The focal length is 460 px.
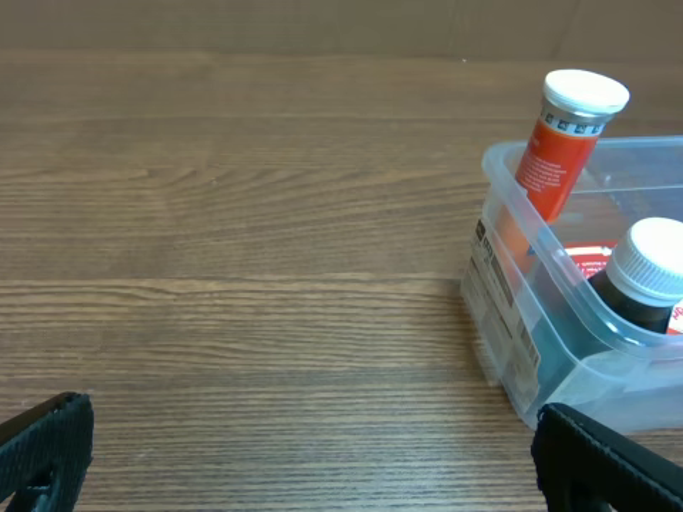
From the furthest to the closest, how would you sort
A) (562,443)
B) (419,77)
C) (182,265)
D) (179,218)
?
1. (419,77)
2. (179,218)
3. (182,265)
4. (562,443)

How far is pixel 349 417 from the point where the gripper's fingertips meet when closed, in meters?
0.152

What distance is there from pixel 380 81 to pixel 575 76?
338 mm

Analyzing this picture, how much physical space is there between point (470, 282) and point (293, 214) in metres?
0.139

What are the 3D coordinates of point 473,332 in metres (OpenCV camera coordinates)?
(0.080, 0.046, 0.286)

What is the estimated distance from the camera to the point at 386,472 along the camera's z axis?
0.221 metres

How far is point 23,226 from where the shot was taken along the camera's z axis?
312mm

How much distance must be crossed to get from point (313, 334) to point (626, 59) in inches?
23.91

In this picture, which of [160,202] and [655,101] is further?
[655,101]

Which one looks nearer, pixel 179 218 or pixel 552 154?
pixel 552 154

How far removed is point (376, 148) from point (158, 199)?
197mm

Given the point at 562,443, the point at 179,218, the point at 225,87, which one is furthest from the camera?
the point at 225,87

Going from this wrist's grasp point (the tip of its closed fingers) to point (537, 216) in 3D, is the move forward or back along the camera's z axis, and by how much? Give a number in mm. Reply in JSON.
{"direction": "forward", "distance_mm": 114}

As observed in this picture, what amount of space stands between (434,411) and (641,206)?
0.190 meters

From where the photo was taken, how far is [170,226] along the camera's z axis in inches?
12.85

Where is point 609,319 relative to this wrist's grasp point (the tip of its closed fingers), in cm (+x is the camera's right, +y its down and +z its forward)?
(10.3, -1.1, 7.7)

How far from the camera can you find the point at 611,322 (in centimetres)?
17.1

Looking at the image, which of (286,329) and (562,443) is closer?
(562,443)

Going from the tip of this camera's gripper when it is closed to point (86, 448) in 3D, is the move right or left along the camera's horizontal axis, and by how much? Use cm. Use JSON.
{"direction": "left", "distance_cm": 4.5}

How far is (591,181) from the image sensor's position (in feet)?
0.900

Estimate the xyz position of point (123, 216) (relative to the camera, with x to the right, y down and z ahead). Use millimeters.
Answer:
(-160, -29, 329)

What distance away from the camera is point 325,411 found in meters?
0.240

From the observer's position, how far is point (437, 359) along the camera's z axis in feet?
0.886

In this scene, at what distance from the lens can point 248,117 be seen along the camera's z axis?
0.447 metres

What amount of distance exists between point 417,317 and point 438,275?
42 mm

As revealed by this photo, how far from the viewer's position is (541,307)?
20.6 cm

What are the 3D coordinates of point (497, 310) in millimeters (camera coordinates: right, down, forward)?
(82, 29, 249)
